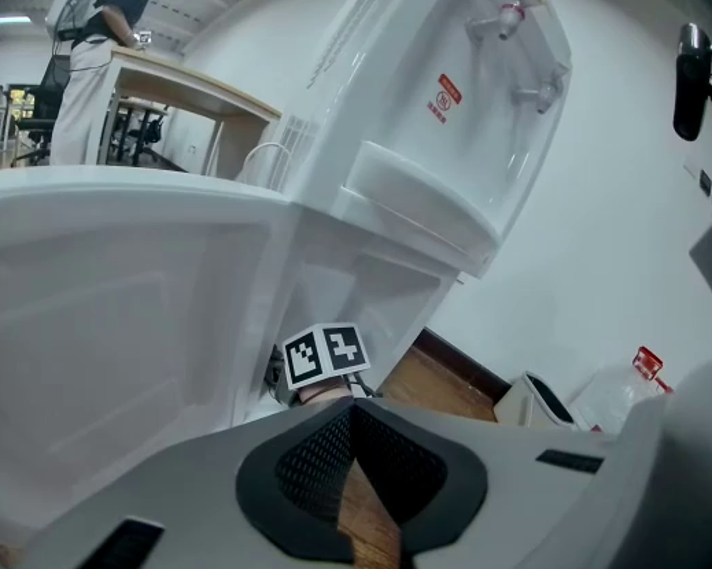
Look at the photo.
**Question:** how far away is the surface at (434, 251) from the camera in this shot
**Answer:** approx. 196 millimeters

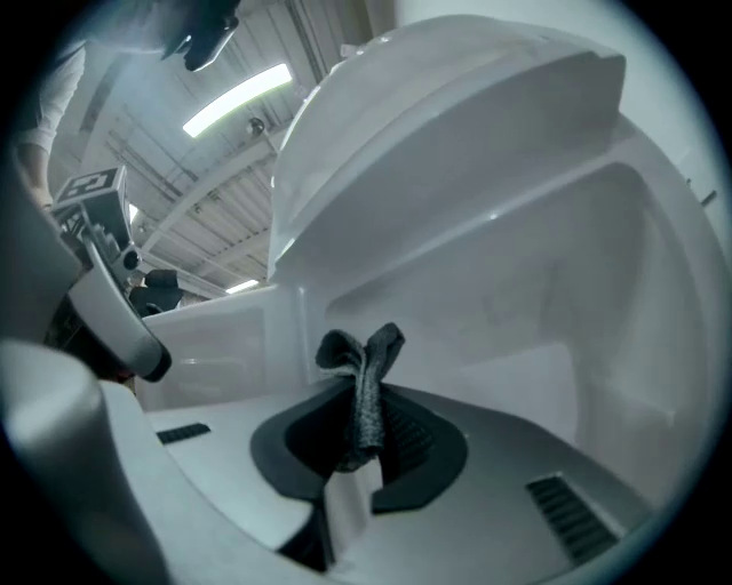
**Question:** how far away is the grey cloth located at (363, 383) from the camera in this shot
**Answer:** approx. 94 millimeters

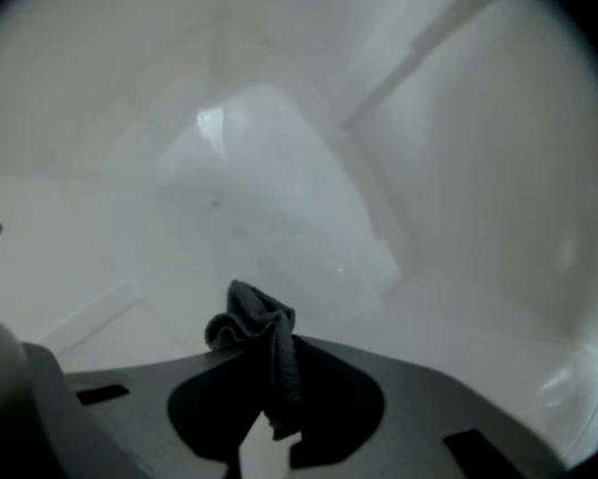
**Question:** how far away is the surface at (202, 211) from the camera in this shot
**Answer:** approx. 100 millimeters

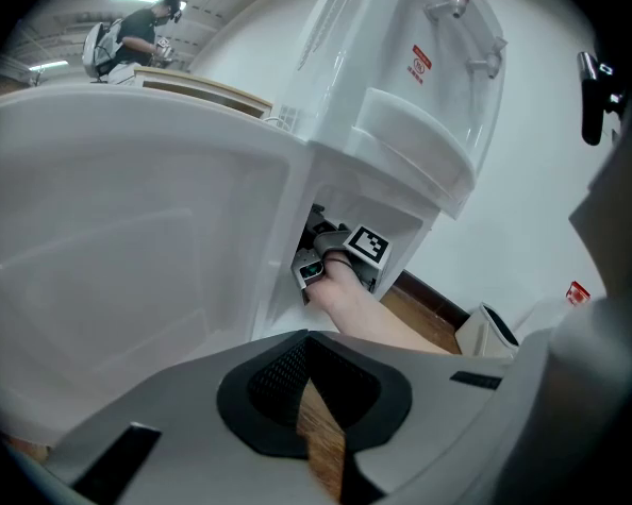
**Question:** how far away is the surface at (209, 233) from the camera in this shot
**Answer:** approx. 107 millimeters

